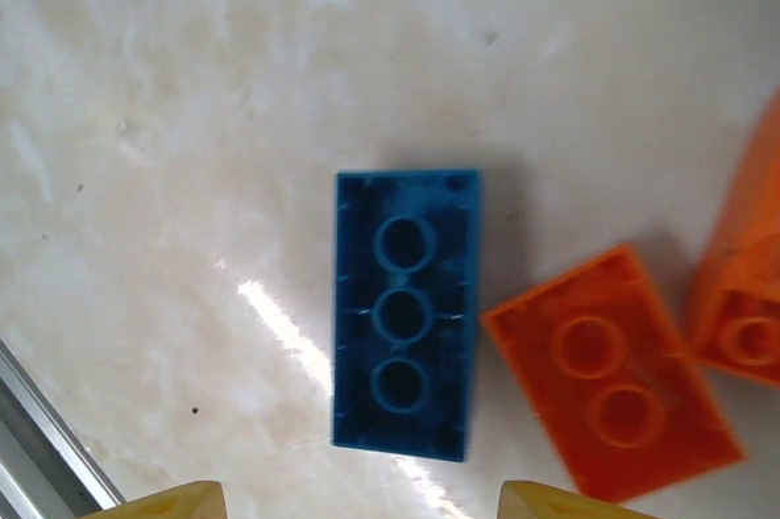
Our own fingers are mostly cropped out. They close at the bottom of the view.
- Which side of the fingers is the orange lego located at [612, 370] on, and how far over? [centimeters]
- About 5.2 cm right, I think.
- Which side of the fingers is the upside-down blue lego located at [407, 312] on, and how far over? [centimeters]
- About 1.1 cm right, I think.
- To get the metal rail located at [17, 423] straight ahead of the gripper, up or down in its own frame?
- The gripper should go down.
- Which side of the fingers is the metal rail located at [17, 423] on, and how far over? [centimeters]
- About 12.2 cm left, I think.
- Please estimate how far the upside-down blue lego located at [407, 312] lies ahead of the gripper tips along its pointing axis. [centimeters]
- Looks like 3.9 cm.
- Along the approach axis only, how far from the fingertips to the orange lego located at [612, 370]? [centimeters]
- Something like 2.2 cm.
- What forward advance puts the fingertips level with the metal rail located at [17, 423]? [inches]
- Estimated 3.1 in.
